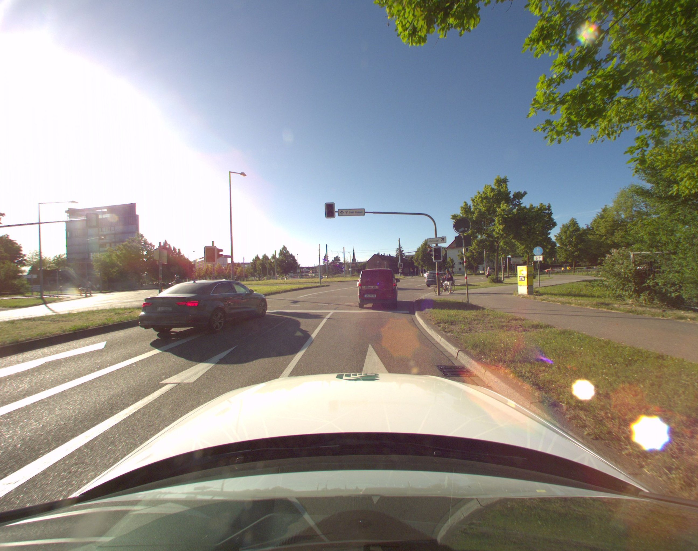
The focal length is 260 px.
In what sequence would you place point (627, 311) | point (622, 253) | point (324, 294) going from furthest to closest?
point (324, 294) → point (622, 253) → point (627, 311)

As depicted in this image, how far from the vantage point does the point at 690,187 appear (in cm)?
549

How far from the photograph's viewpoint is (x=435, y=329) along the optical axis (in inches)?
254

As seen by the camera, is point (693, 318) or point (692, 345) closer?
point (692, 345)

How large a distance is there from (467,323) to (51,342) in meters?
10.1

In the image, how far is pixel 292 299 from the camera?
53.0 ft

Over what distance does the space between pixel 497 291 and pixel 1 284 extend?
80680mm

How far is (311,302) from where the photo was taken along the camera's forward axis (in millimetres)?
14355

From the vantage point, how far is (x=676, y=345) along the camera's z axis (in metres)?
4.41

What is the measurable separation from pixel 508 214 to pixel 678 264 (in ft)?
51.1

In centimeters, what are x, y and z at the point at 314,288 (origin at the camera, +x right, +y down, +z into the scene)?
(-418, 146, 2768)

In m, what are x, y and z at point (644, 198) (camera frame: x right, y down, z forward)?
(9.74, -2.49, 8.77)

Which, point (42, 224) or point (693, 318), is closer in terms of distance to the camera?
point (693, 318)

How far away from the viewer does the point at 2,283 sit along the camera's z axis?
48429 mm

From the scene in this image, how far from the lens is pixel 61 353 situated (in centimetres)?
523

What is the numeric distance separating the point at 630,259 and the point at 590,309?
12.7 ft

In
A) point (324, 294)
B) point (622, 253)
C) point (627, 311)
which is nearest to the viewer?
point (627, 311)

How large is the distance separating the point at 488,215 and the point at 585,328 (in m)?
20.6

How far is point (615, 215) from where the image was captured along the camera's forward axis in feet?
91.8

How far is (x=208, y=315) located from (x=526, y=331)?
24.9 feet

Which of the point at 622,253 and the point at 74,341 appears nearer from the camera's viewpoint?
the point at 74,341

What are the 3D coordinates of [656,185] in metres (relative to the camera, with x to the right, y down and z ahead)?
(9.05, -2.61, 7.81)

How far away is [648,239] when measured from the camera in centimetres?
888
